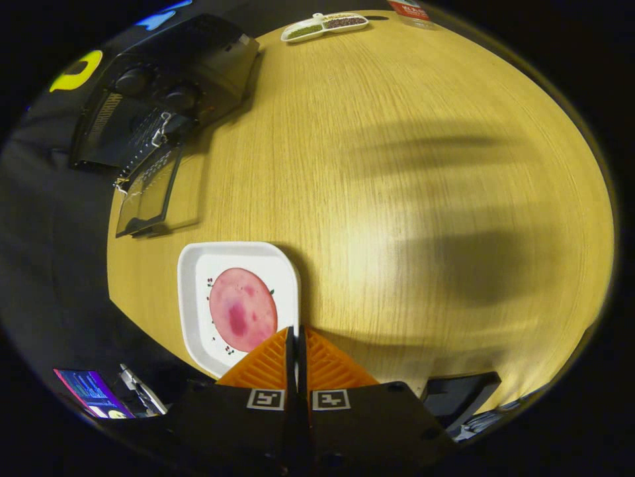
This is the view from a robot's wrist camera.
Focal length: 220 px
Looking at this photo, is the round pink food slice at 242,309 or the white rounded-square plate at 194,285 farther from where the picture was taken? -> The white rounded-square plate
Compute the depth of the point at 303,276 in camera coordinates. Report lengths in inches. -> Approx. 6 inches
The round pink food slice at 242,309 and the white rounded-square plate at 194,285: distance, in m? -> Approx. 0.08 metres
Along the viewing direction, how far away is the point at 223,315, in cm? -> Approx. 17 centimetres
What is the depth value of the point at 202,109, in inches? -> Approx. 7 inches
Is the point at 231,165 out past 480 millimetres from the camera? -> No
